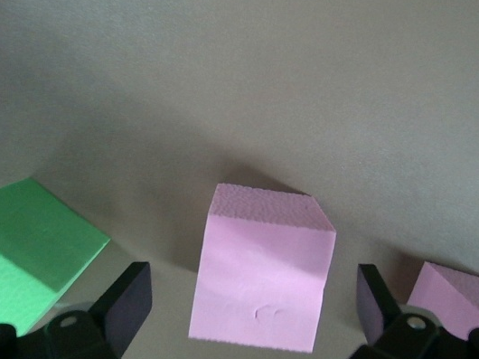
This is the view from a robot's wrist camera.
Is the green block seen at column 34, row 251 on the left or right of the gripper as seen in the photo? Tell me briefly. Pretty sure it's left.
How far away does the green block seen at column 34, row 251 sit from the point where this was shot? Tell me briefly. It's about 164 mm away.
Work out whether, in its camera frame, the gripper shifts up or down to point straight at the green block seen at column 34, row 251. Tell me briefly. Direction: up.
